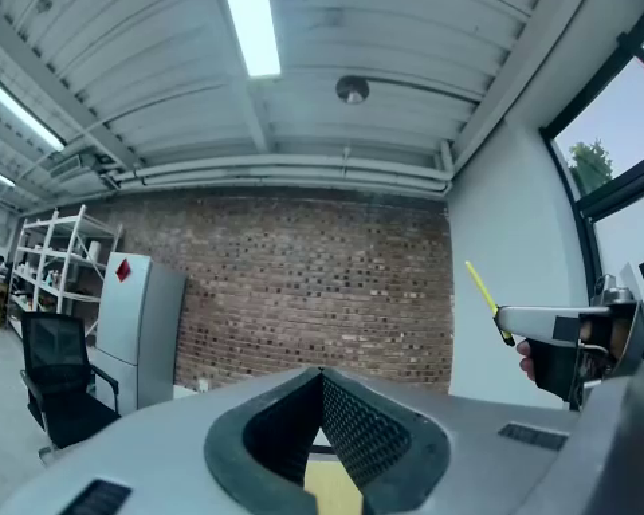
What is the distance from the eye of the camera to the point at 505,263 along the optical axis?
114.1 cm

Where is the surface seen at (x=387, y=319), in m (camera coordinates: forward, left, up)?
(1.666, -0.570, -0.541)

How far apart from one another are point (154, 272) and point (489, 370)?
2621mm

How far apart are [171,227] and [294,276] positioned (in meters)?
1.518

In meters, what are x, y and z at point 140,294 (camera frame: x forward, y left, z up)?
(1.160, 1.325, -0.251)

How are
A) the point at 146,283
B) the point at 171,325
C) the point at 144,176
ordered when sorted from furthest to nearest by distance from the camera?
1. the point at 144,176
2. the point at 171,325
3. the point at 146,283

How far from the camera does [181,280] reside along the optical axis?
1.666 m

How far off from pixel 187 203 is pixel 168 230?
366mm

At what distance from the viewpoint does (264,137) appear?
162.7 centimetres

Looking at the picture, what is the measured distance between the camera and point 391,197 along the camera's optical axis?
2.001m

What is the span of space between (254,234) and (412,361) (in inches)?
73.79

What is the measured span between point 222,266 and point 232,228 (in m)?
0.390

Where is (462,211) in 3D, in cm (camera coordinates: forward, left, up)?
(170.3, -133.8, 45.8)

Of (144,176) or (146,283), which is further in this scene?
(144,176)

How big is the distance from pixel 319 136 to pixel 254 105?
27.01 inches

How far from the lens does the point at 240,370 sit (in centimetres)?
154.8

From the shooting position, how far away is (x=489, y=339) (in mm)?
1181

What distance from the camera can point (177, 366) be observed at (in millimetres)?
1525

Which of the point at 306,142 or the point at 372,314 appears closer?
the point at 372,314

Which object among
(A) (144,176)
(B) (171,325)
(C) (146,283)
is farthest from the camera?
(A) (144,176)

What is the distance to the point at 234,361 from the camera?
157.0 cm

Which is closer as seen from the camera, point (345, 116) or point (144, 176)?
point (345, 116)

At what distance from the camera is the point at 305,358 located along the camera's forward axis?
158.8 cm
